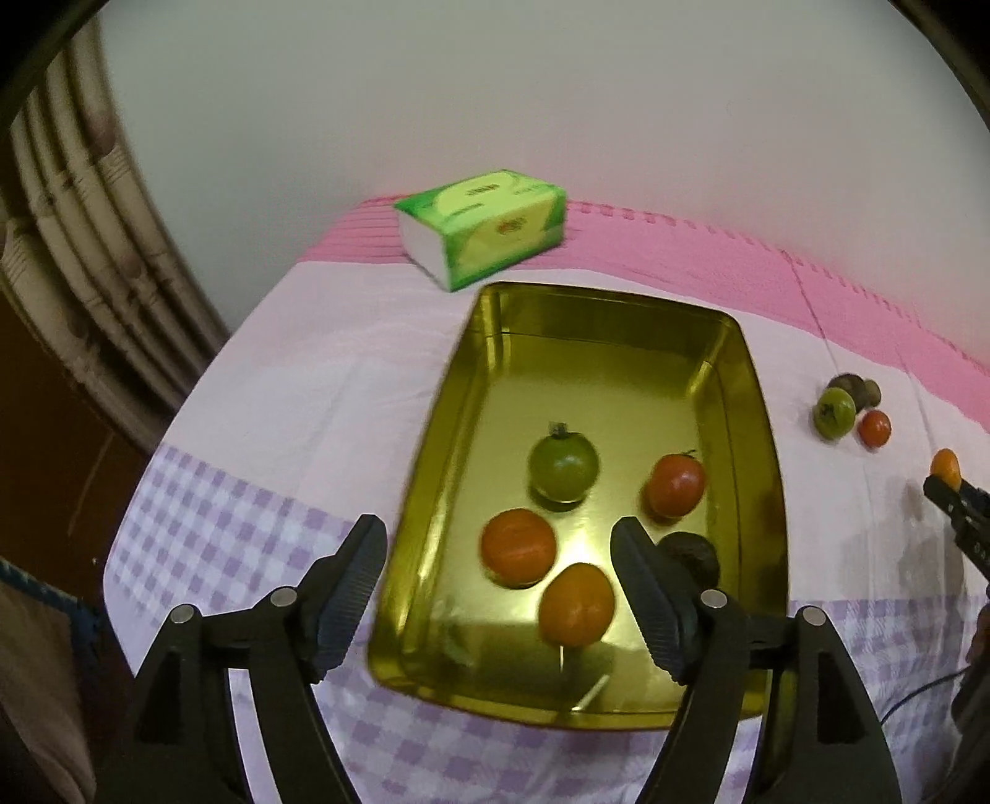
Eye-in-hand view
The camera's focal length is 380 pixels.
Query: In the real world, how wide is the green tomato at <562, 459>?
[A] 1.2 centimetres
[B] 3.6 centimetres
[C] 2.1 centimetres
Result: B
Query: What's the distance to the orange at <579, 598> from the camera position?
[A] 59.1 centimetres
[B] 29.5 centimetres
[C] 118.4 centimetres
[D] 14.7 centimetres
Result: D
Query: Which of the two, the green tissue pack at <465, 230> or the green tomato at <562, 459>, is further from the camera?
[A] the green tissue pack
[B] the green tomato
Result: A
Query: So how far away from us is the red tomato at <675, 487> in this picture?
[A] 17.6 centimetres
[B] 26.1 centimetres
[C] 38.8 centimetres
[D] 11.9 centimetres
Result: A
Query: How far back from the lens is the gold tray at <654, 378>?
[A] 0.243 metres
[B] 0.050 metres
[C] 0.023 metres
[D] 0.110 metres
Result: A
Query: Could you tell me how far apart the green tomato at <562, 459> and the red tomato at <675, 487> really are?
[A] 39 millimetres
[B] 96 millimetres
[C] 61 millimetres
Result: C
